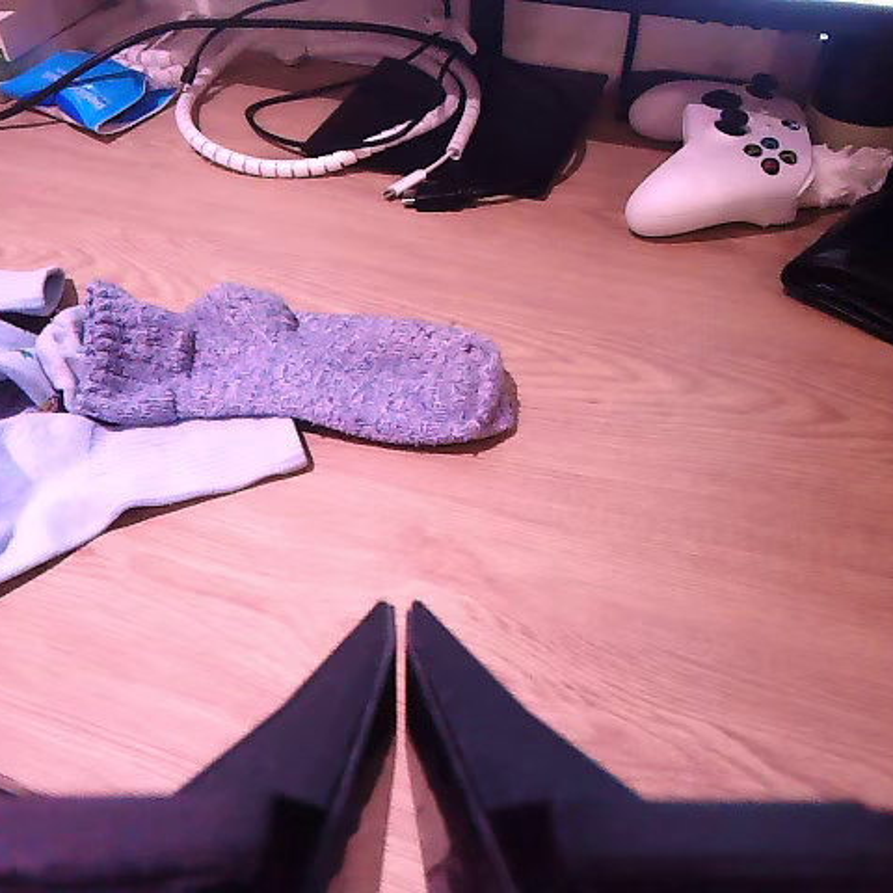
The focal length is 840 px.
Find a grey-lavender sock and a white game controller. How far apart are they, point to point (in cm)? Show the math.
Grey-lavender sock: at (384, 380), depth ~ 41.8 cm
White game controller: at (743, 166), depth ~ 48.8 cm
Gap across the image ~ 24.3 cm
Depth gap = 48.8 - 41.8 = 7.0 cm
Straight-line distance = sqrt(gap across the image**2 + depth gap**2) = sqrt(24.3**2 + 7.0**2) = 25.3 cm
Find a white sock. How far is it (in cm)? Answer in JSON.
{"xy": [28, 484], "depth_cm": 39.9}
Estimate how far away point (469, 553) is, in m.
0.36
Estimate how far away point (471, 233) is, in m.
0.53
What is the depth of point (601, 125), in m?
0.61
